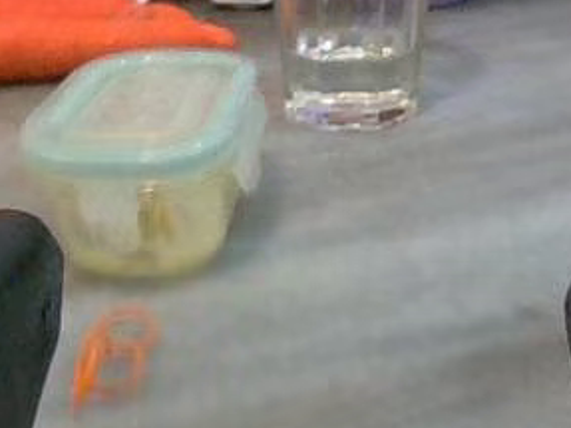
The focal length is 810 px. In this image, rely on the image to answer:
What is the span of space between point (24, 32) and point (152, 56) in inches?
5.13

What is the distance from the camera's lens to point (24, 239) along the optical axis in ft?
0.291

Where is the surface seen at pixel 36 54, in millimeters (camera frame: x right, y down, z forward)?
(-119, -76, 385)

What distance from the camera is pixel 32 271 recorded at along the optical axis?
0.289 ft

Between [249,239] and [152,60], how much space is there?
0.247ft

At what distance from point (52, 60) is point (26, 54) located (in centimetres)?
1.2

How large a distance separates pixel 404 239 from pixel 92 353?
0.335 ft

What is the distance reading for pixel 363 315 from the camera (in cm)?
22.0

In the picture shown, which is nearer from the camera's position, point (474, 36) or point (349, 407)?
point (349, 407)

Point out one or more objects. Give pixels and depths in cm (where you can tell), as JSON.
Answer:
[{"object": "small lidded container", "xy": [148, 158], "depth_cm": 21.8}, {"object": "orange rubber band", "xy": [110, 349]}]

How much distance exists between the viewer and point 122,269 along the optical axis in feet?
0.775

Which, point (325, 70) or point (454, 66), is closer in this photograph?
point (325, 70)

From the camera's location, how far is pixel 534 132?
32.5cm

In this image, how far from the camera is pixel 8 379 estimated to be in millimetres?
81

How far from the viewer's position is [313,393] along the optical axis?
19.3 centimetres

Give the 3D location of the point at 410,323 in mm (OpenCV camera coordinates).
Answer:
(33, 29, 216)

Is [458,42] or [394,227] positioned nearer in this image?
[394,227]

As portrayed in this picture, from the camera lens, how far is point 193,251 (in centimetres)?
23.7
